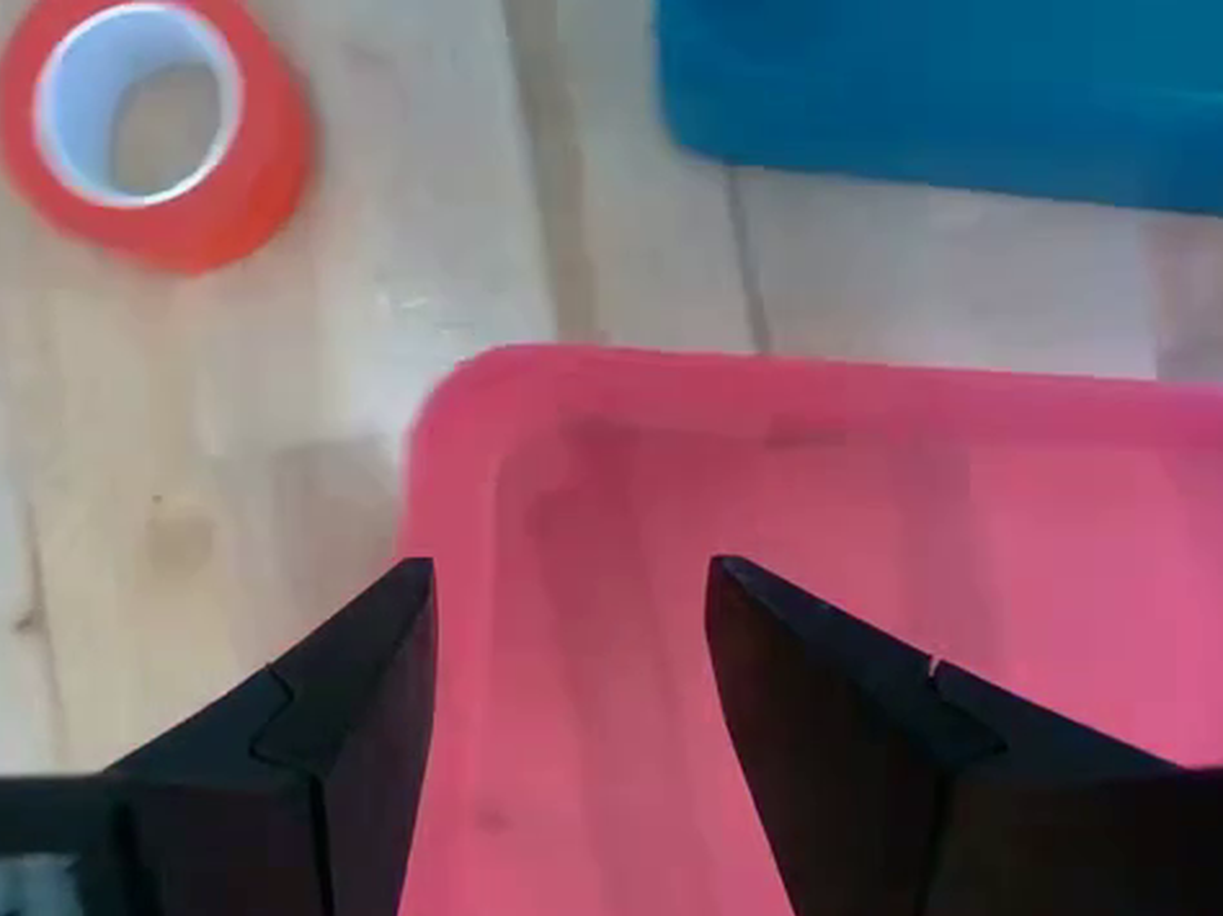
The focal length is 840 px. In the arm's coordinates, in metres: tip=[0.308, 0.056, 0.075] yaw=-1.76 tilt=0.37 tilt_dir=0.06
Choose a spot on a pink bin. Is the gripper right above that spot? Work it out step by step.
Pink bin: at (1074, 527)
Where the gripper would land: (592, 540)
Error right in the picture ≈ 0.110 m
Error up in the picture ≈ 0.004 m
Picture right, in the arm's axes = (cos(yaw), sin(yaw)) = (cos(-1.76), sin(-1.76)) = (-0.188, -0.982)
Picture up, in the arm's axes = (-sin(yaw), cos(yaw)) = (0.982, -0.188)
Move = error right × picture right + error up × picture up = 0.110 × (-0.188, -0.982) + 0.004 × (0.982, -0.188) = (-0.017, -0.109) m
Goal = tip + move = (0.308, 0.056) + (-0.017, -0.109) = (0.291, -0.053) m
Distance to move = √((-0.017)² + (-0.109)²) = 0.110 m
Lined up (within 0.02 m)? 0.110 ≥ 0.02, so no
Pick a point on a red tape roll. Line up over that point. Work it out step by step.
Red tape roll: at (89, 47)
Where the gripper would land: (592, 540)
Error right in the picture ≈ -0.107 m
Error up in the picture ≈ 0.106 m
Picture right, in the arm's axes = (cos(yaw), sin(yaw)) = (cos(-1.76), sin(-1.76)) = (-0.188, -0.982)
Picture up, in the arm's axes = (-sin(yaw), cos(yaw)) = (0.982, -0.188)
Move = error right × picture right + error up × picture up = -0.107 × (-0.188, -0.982) + 0.106 × (0.982, -0.188) = (0.124, 0.085) m
Goal = tip + move = (0.308, 0.056) + (0.124, 0.085) = (0.432, 0.141) m
Distance to move = √(0.124² + 0.085²) = 0.150 m
Lined up before the move (within 0.02 m)? 0.150 ≥ 0.02, so no
